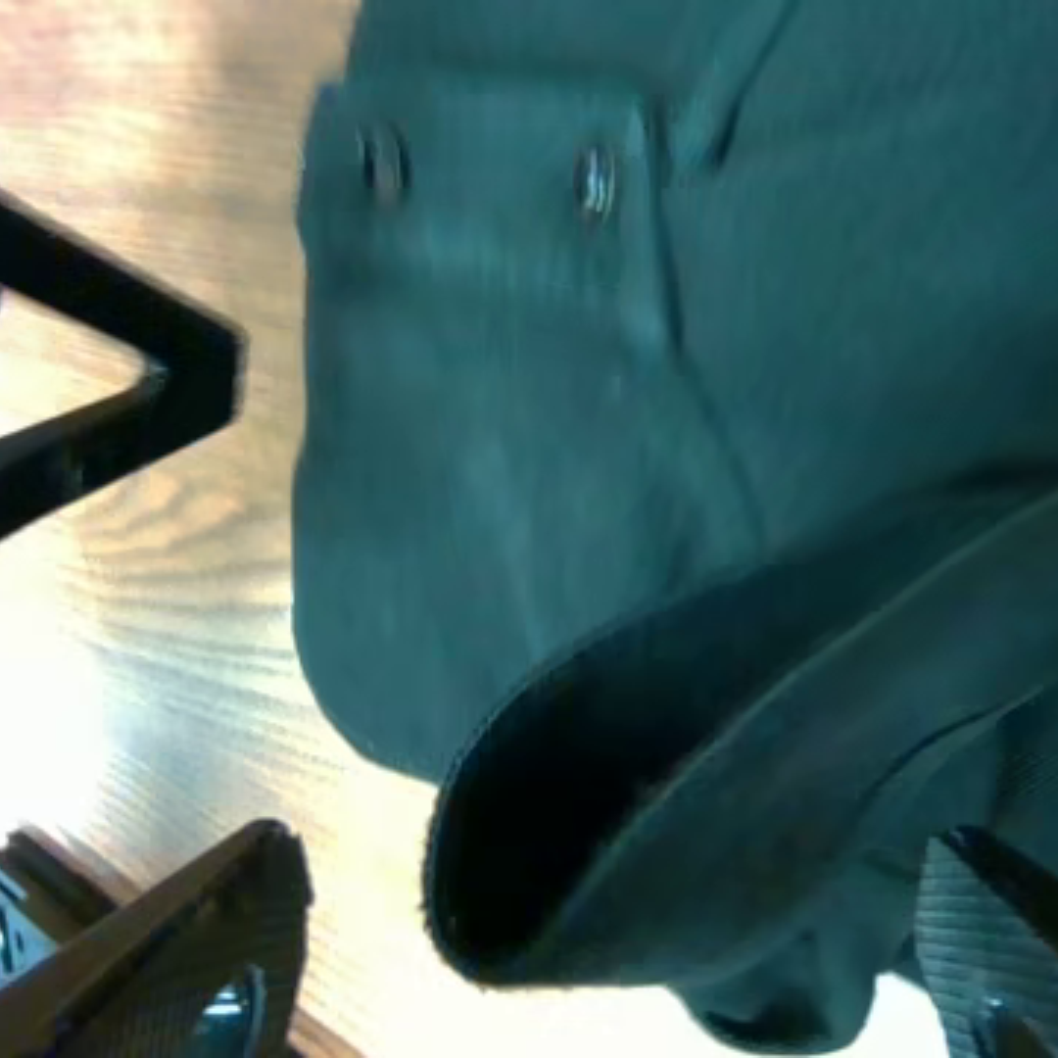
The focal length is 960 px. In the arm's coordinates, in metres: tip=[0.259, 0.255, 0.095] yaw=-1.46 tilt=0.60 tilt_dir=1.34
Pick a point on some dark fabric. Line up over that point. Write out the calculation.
Dark fabric: pixel (988, 218)
Going straight down, the gripper lands at: (609, 874)
Offset right in the image ≈ 0.018 m
Offset up in the image ≈ 0.065 m
Image right, in the arm's axes = (cos(yaw), sin(yaw)) = (cos(-1.46), sin(-1.46)) = (0.111, -0.994)
Image up, in the arm's axes = (-sin(yaw), cos(yaw)) = (0.994, 0.111)
Move = offset right × image right + offset up × image up = 0.018 × (0.111, -0.994) + 0.065 × (0.994, 0.111) = (0.067, -0.011) m
Target = tip + move = (0.259, 0.255) + (0.067, -0.011) = (0.326, 0.244) m
Distance to move = √(0.067² + (-0.011)²) = 0.068 m
Lined up already (within 0.02 m)? 0.068 ≥ 0.02, so no
